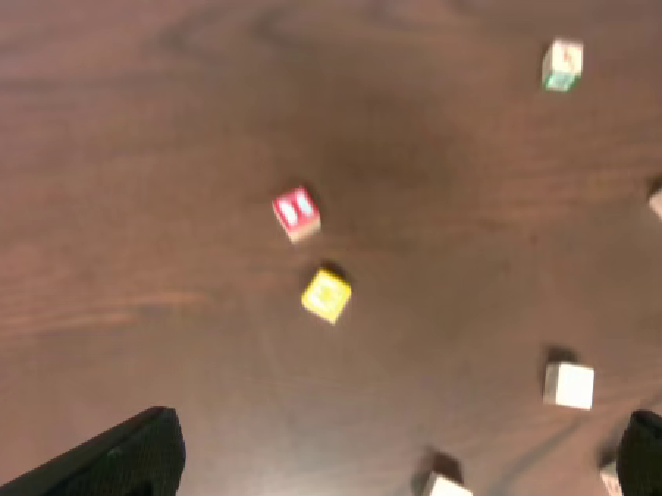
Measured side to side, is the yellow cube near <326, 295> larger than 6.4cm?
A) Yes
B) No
B
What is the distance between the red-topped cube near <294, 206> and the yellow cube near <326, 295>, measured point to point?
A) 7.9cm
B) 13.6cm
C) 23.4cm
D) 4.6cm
A
